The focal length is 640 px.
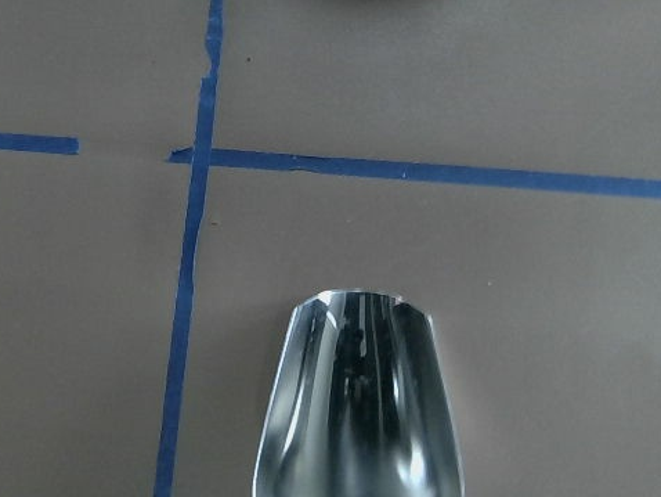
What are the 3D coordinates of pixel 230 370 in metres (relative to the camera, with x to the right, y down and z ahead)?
(-0.055, 0.067, 0.346)

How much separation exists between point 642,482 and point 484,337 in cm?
10.8

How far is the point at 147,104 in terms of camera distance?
362mm

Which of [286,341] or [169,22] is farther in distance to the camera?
[169,22]

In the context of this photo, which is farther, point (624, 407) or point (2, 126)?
point (2, 126)

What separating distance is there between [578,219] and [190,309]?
215mm

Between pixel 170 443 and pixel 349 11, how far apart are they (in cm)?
26.0

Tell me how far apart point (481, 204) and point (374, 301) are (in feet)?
0.257

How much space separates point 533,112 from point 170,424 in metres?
0.260

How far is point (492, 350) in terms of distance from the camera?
34.4 cm

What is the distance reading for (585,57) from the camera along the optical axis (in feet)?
1.178

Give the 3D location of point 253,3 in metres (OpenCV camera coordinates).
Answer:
(-0.044, -0.140, 0.367)

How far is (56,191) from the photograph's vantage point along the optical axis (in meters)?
0.358

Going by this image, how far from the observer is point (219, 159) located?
358 mm

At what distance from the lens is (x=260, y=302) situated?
1.145 feet

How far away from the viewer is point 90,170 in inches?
14.14

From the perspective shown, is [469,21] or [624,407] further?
[469,21]

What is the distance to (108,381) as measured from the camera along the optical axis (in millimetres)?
346

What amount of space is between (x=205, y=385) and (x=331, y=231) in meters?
0.109

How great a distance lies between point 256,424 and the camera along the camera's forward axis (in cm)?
34.2

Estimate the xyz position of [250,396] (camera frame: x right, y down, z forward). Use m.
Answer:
(-0.043, 0.080, 0.344)
